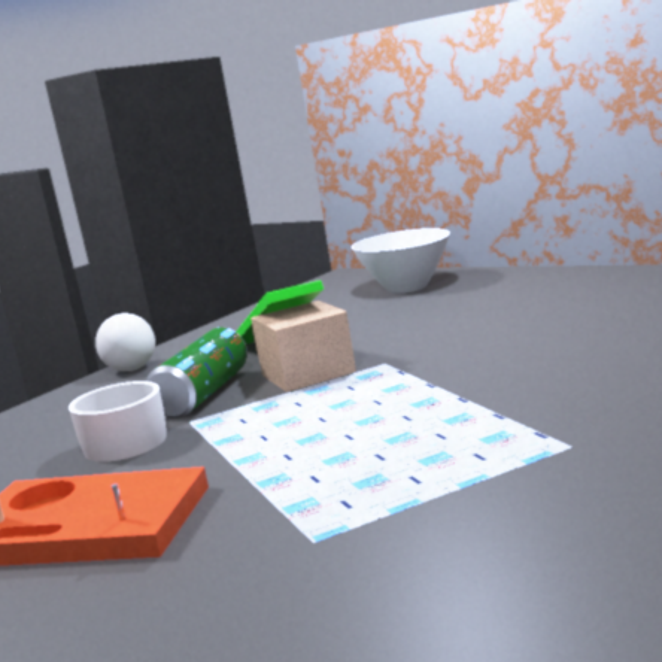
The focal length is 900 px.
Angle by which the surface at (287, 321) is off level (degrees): 2
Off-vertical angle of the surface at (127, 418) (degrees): 1
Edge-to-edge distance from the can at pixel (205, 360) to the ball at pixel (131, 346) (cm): 8.7
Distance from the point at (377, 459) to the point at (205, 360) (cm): 26.0
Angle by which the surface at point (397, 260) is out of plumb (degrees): 26
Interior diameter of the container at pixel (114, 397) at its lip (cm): 7.2
